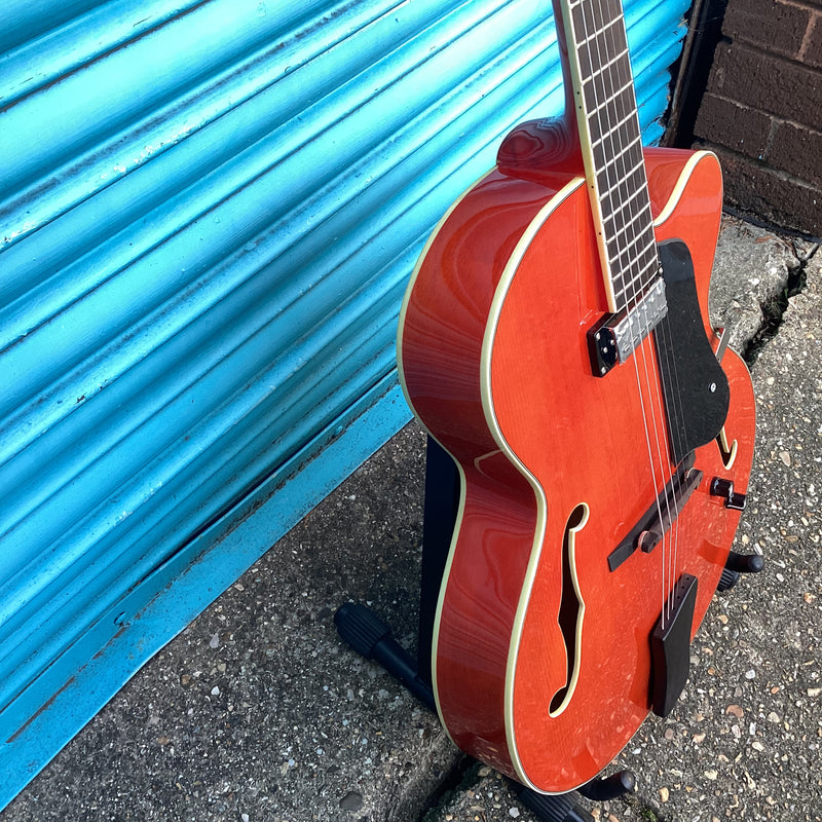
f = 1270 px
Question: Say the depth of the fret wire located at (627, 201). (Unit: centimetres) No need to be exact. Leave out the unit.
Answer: 107

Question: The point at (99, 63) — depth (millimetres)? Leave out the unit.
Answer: 1076

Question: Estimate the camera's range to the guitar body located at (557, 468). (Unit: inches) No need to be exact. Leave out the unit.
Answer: 43

